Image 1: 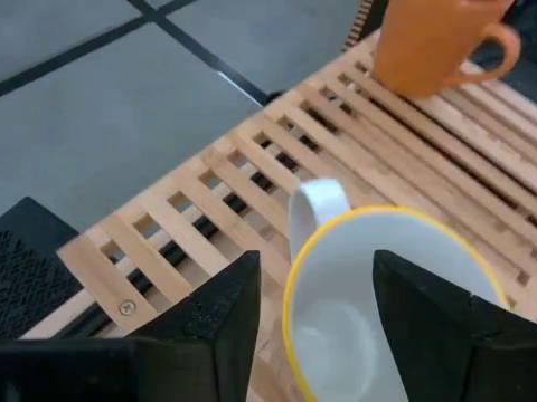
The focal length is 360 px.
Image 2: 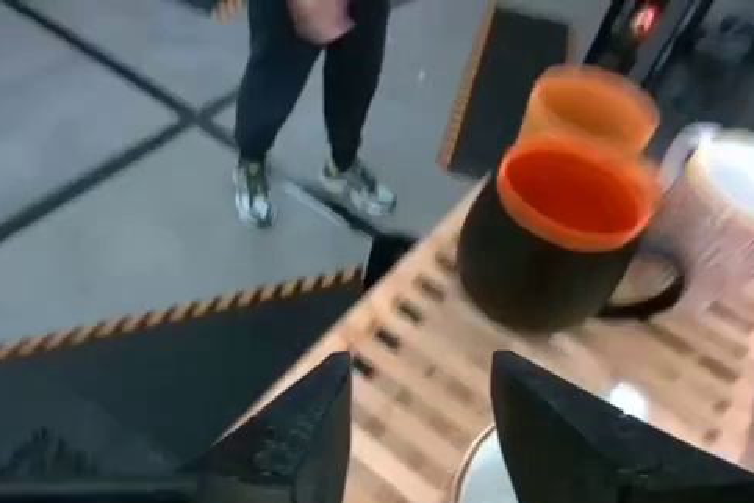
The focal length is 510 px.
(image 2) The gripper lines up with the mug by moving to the right.
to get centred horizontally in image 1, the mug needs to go left.
